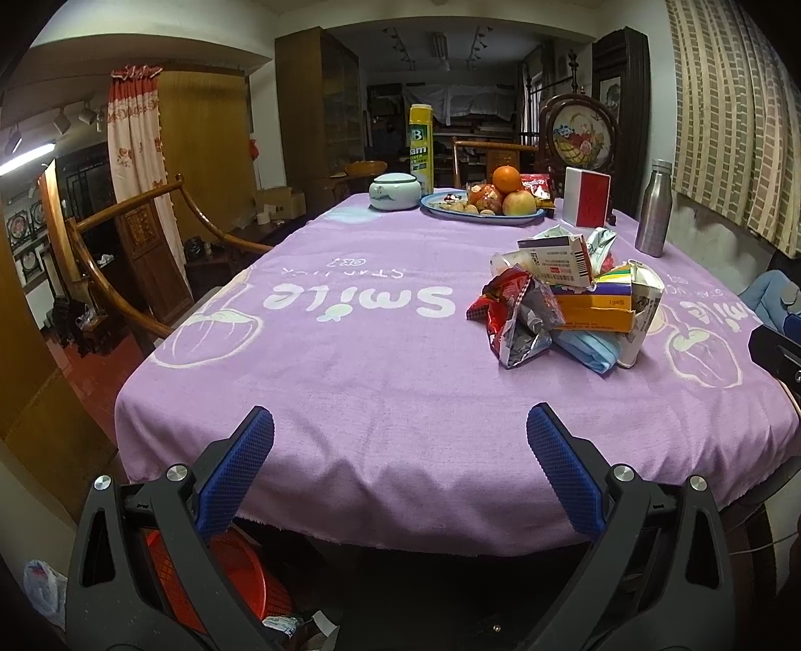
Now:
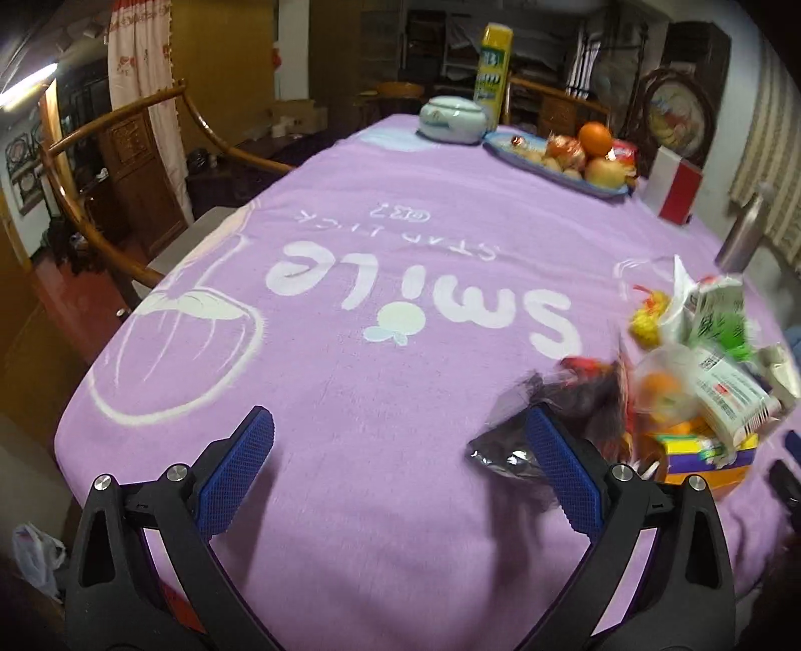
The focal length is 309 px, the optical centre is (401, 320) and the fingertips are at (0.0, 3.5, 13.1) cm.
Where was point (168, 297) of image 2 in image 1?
[204, 315]
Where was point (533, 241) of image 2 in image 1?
[434, 262]
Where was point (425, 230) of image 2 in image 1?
[359, 268]
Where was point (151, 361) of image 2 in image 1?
[196, 342]
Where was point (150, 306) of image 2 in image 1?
[192, 320]
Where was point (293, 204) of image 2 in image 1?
[278, 265]
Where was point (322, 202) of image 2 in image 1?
[296, 262]
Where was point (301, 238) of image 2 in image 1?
[283, 282]
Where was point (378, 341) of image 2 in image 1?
[324, 321]
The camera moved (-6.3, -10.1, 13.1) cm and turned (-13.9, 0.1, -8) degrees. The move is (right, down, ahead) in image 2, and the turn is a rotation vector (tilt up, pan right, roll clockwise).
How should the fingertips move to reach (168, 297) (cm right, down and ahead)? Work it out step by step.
Match in image 1: (204, 315)
Lens distortion: noticeable, but triangulation still works here
Corrected for the turn = (204, 315) rotated by (13.9, -0.1, 8) degrees = (202, 209)
Disparity in y = 209 - 297 = -88 px
Pixels from centre = 209 - 320 = -111 px
Depth = (focal length * move down - pixels from centre * move ahead) / disparity = (309 * (-10.1) - (-111) * 13.1) / (-88) = (-3120.9 - (-1454.1)) / (-88) = -1666.8 / (-88) = 18.9 cm
Right of the camera ≈ -18.0 cm
Down from the camera ≈ -1.8 cm
From the fingertips = (right, down, depth) - fingertips = (-18.0, -1.8, 18.9) - (0.0, 3.5, 13.1) = (-18.0, -5.3, 5.8) cm
Between the fingers? no
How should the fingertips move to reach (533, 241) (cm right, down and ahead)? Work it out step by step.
Match in image 1: (434, 262)
Lens distortion: too large to triangulate
Depth ≈ 28.3 cm
Right of the camera ≈ 13.3 cm
Down from the camera ≈ -7.9 cm
From the fingertips = (right, down, depth) - fingertips = (13.3, -7.9, 28.3) - (0.0, 3.5, 13.1) = (13.3, -11.4, 15.2) cm
Between the fingers? no
